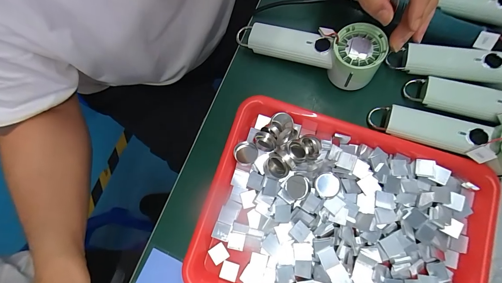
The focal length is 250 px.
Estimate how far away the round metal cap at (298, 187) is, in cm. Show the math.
Opposite edges: (284, 187), (310, 187)
Physical size: about 3.3 cm
Size in pixels = 310 - 284 = 26 px
Depth = focal length * physical size / size in pixels = 250 * 3.3 / 26 = 31.7 cm
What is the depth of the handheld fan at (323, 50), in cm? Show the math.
Opposite edges: (238, 44), (388, 42)
Physical size: about 20.8 cm
Size in pixels = sqrt((388 - 238)^2 + (44 - 42)^2) = 150 px
Depth = focal length * physical size / size in pixels = 250 * 20.8 / 150 = 34.7 cm
